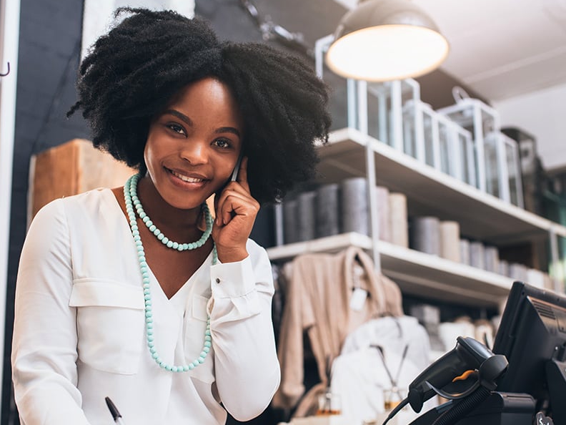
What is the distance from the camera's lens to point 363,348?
2.70 m

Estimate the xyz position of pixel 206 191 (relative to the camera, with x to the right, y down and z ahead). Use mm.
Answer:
(-126, -35, 1321)

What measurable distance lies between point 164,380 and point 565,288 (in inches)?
161

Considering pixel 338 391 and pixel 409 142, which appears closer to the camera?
pixel 338 391

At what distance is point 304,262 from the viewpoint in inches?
114

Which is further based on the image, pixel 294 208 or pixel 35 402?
pixel 294 208

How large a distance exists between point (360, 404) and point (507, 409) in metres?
1.37

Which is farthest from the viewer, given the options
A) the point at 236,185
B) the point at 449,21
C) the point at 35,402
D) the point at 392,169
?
the point at 449,21

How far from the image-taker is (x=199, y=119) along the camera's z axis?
129 cm

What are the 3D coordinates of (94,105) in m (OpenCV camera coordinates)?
(-0.33, -0.19, 1.39)

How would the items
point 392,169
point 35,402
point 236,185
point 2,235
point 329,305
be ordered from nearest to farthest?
point 35,402, point 236,185, point 2,235, point 329,305, point 392,169

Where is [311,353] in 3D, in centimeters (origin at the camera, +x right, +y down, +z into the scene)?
(10, 51, 287)

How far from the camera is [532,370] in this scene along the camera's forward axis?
1.44m

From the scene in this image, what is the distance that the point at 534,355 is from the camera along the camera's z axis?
1.44 meters

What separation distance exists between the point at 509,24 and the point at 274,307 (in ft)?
7.70

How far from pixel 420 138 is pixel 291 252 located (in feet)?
3.28

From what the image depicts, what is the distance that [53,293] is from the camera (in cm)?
118

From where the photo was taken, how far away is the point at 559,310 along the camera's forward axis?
5.05 ft

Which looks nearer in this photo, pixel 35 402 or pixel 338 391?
pixel 35 402

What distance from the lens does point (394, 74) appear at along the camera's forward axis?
3.11 meters

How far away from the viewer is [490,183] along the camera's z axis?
14.0 feet

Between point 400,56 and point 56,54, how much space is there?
50.6 inches

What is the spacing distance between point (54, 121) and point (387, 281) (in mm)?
1322
